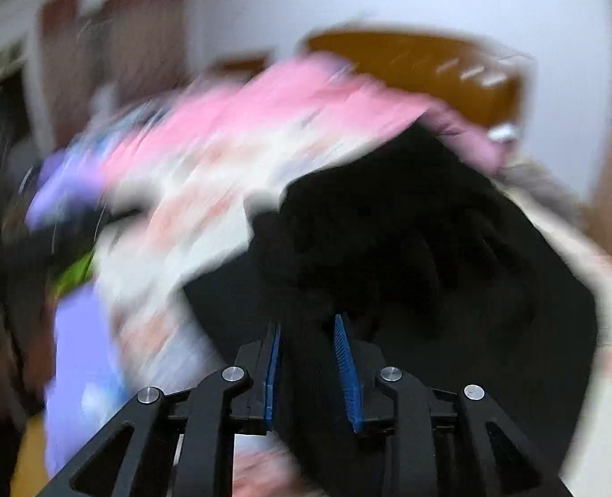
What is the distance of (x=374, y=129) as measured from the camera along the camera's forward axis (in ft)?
3.02

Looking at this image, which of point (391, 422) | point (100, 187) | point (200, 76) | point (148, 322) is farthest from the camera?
point (200, 76)

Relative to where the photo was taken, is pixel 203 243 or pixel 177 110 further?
pixel 177 110

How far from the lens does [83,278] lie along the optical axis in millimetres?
370

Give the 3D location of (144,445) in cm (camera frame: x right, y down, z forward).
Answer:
(-3.8, 4.7, 4.4)

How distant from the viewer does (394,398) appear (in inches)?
2.57

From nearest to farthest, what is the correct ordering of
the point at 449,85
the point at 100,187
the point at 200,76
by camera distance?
the point at 100,187 → the point at 449,85 → the point at 200,76

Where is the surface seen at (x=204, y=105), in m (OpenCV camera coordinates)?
(-0.495, -0.709, 1.164)

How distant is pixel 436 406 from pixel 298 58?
2587 millimetres

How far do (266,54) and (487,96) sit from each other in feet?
7.27

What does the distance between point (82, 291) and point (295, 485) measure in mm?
458

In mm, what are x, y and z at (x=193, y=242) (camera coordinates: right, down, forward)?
(-142, -8, 330)

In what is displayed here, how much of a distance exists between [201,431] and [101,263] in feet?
1.19

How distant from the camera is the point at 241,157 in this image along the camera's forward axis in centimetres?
54.9

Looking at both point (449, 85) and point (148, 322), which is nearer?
point (148, 322)

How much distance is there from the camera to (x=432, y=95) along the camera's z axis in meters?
1.37

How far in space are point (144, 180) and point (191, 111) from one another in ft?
2.71

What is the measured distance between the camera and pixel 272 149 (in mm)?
583

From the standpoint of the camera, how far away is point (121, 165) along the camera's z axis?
647 millimetres

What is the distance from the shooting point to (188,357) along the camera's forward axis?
0.21 meters

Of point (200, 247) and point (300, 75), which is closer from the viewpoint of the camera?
point (200, 247)

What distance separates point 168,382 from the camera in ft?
0.62

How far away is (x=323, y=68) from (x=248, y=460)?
199.8 cm
